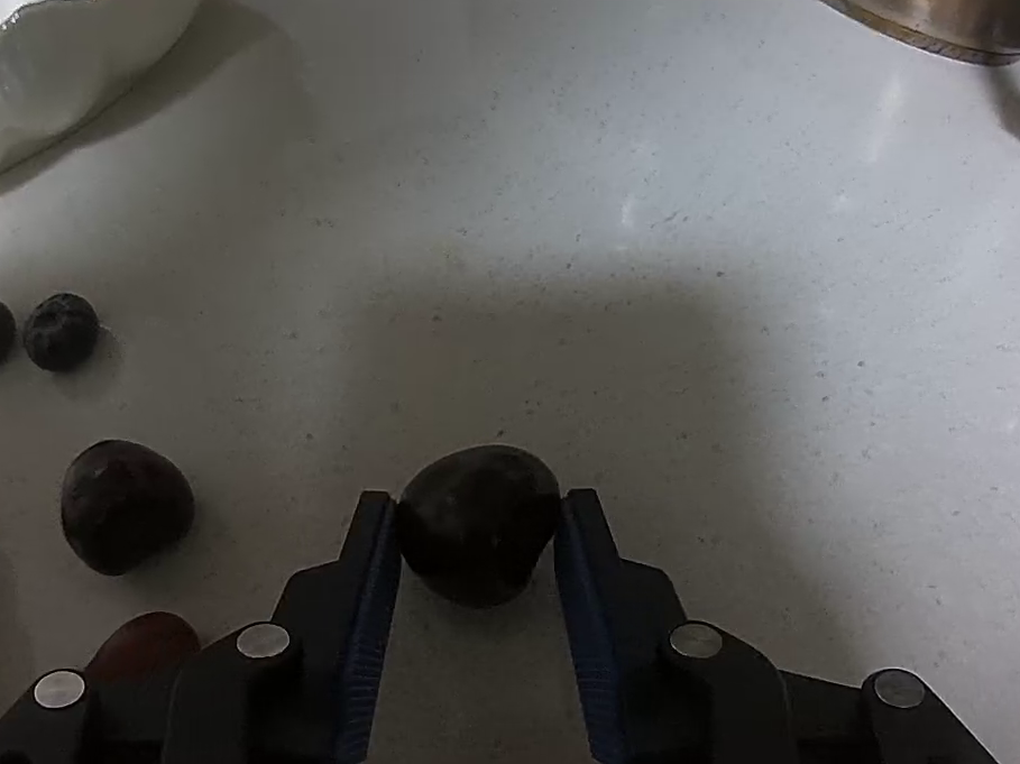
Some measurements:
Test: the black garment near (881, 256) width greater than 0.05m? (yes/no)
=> I can't spot any black garment.
Can the hand, opened 0.04m, get around the round dark purple fruit near (478, 539)? (yes/no)
=> yes
